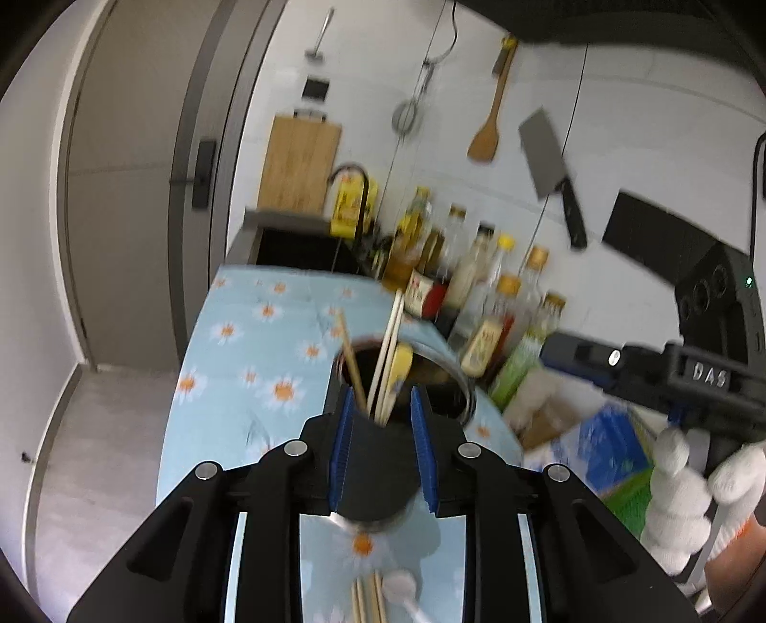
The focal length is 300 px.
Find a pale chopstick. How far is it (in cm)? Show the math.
Pixel: (400, 297)
Edges: (369, 407), (400, 290)
Apparent size = √((400 − 369)² + (407 − 290)²) = 121 px
Physical size ≈ 10.0 cm
Depth = focal length × physical size / apparent size = 300 × 10.0 / 121 = 24.8 cm
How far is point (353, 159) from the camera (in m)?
1.012
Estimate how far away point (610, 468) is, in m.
0.247
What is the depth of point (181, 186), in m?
0.854
